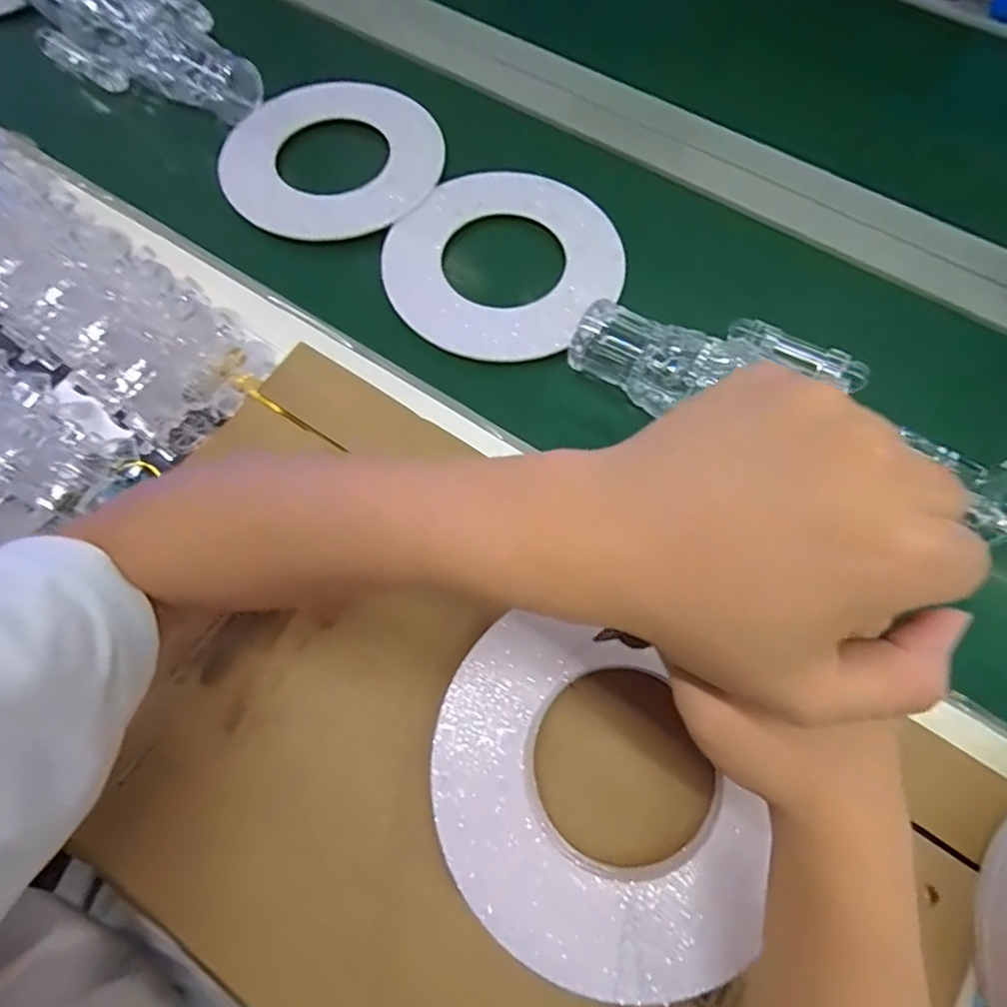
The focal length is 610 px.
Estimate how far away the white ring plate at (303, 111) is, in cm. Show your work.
Edges: (218, 160), (445, 160)
Physical span ≈ 19.4 cm
Span in the image = 445 - 218 = 227 px
Distance from the camera = focal length * physical span / span in the image = 610 * 19.4 / 227 = 52.1 cm
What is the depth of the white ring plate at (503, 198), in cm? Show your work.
Edges: (380, 263), (626, 263)
Physical span ≈ 19.8 cm
Span in the image = 626 - 380 = 246 px
Distance from the camera = focal length * physical span / span in the image = 610 * 19.8 / 246 = 49.1 cm
